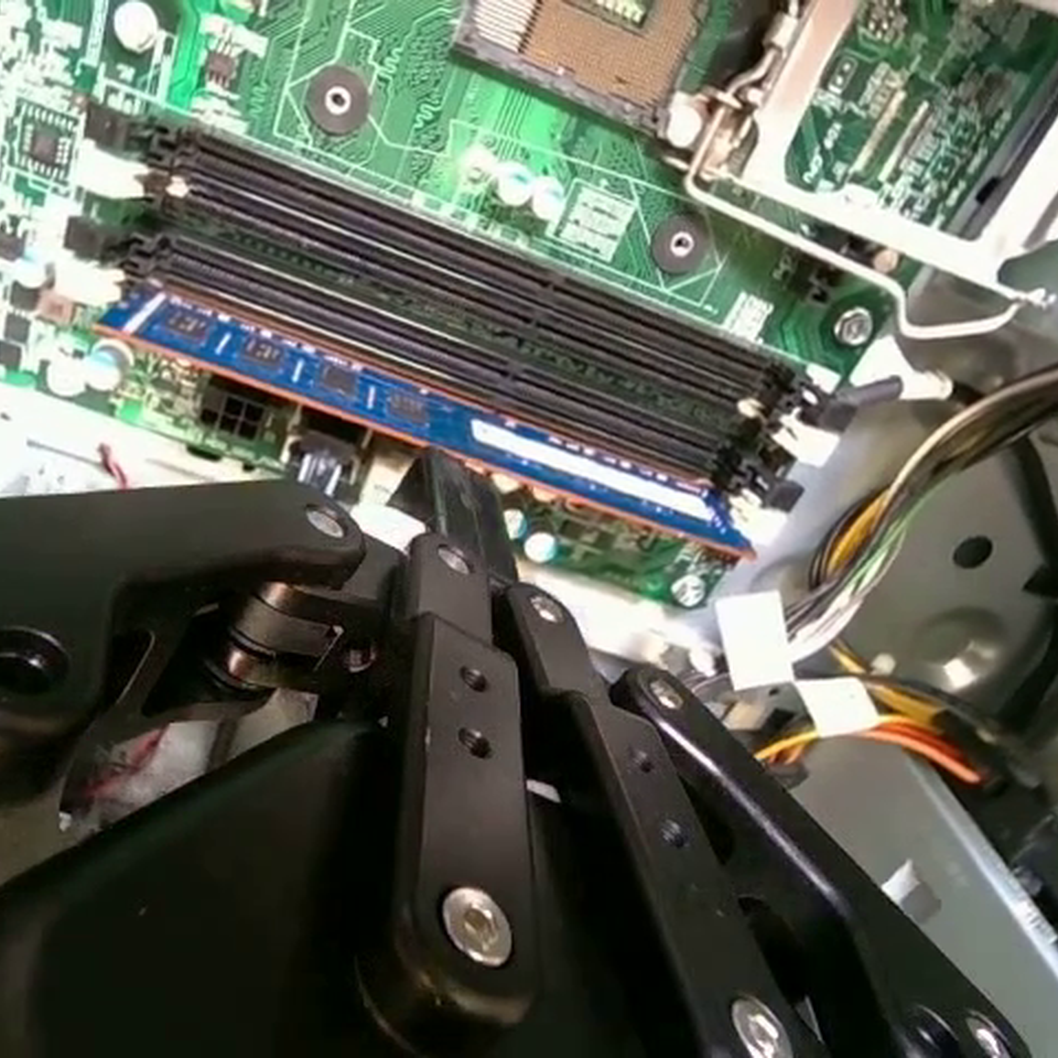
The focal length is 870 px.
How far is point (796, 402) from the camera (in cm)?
18.1
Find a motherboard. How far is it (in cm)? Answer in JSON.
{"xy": [296, 236], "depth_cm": 17.4}
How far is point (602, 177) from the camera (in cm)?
17.4
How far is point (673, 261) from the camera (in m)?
0.181
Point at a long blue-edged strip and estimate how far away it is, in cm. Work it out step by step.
Location: (311, 375)
Opposite edges: (118, 306), (734, 529)
Apparent size = √((734 − 118)² + (529 − 306)²) = 655 px
Physical size ≈ 13.1 cm
Depth = focal length × physical size ÷ apparent size = 870 × 13.1 ÷ 655 = 17.4 cm
